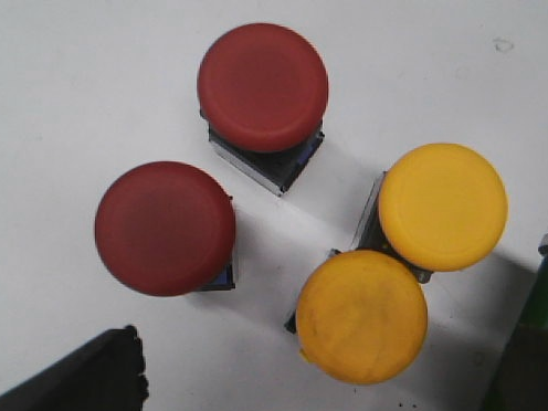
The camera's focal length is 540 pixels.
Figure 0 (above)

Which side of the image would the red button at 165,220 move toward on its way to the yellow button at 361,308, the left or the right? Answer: Right
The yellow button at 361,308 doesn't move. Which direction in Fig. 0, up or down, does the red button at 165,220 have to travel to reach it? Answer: Down
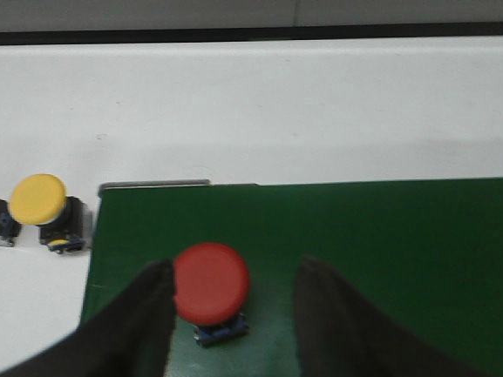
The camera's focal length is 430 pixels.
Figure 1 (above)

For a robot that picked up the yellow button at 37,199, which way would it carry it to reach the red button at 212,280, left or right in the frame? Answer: Right
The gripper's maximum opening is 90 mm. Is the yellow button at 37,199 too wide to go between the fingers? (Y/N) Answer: N
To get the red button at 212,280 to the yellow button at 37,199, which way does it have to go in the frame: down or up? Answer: Up
